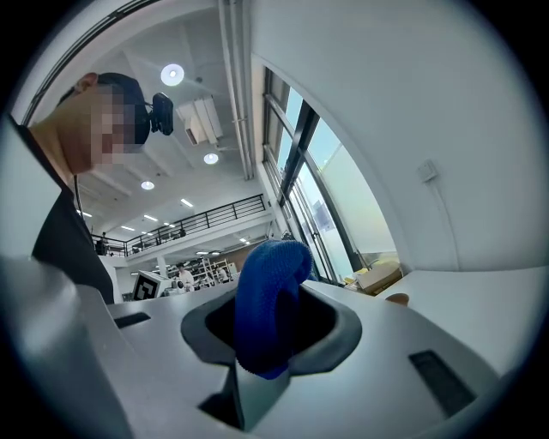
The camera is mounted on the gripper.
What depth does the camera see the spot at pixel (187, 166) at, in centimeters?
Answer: Around 492 cm.
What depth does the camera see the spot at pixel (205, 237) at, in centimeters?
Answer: Around 481 cm.
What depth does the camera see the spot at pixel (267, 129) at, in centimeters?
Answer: Around 348 cm.
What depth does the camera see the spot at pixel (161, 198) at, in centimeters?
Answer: Around 479 cm.
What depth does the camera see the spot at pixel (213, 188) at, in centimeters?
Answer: Around 533 cm.
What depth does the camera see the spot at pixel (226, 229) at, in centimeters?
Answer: Around 496 cm.
